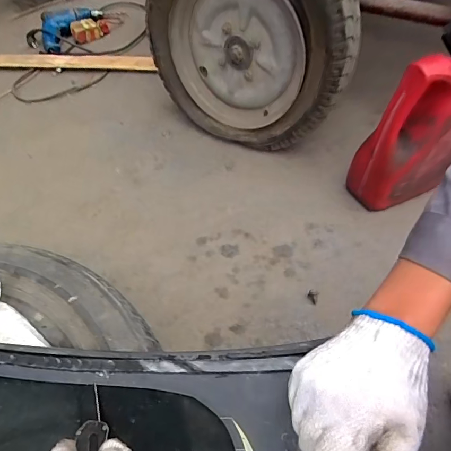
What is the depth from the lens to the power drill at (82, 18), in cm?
130.1
